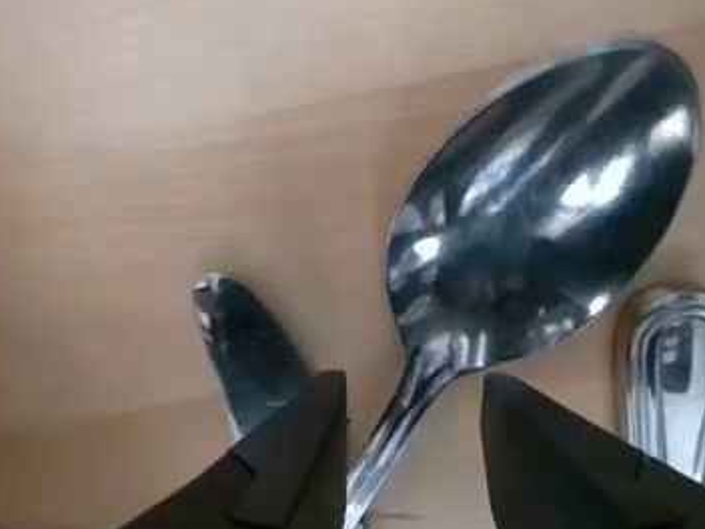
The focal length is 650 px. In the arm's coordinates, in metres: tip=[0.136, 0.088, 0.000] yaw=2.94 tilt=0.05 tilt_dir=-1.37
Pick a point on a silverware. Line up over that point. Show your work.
Silverware: at (679, 369)
Spot straight below the gripper: (417, 382)
Error right in the picture ≈ 0.047 m
Error up in the picture ≈ 0.003 m
Picture right, in the arm's axes = (cos(yaw), sin(yaw)) = (cos(2.94), sin(2.94)) = (-0.980, 0.200)
Picture up, in the arm's axes = (-sin(yaw), cos(yaw)) = (-0.200, -0.980)
Move = error right · picture right + error up · picture up = 0.047 · (-0.980, 0.200) + 0.003 · (-0.200, -0.980) = (-0.047, 0.006) m
Goal = tip + move = (0.136, 0.088) + (-0.047, 0.006) = (0.089, 0.094) m
Distance to move = √((-0.047)² + 0.006²) = 0.047 m
Lined up before the move (within 0.02 m)? 0.047 ≥ 0.02, so no
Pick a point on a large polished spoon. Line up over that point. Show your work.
Large polished spoon: at (537, 207)
Spot straight below the gripper: (417, 382)
Error right in the picture ≈ 0.019 m
Error up in the picture ≈ 0.031 m
Picture right, in the arm's axes = (cos(yaw), sin(yaw)) = (cos(2.94), sin(2.94)) = (-0.980, 0.200)
Picture up, in the arm's axes = (-sin(yaw), cos(yaw)) = (-0.200, -0.980)
Move = error right · picture right + error up · picture up = 0.019 · (-0.980, 0.200) + 0.031 · (-0.200, -0.980) = (-0.025, -0.027) m
Goal = tip + move = (0.136, 0.088) + (-0.025, -0.027) = (0.111, 0.061) m
Distance to move = √((-0.025)² + (-0.027)²) = 0.037 m
Lined up before the move (within 0.02 m)? 0.037 ≥ 0.02, so no
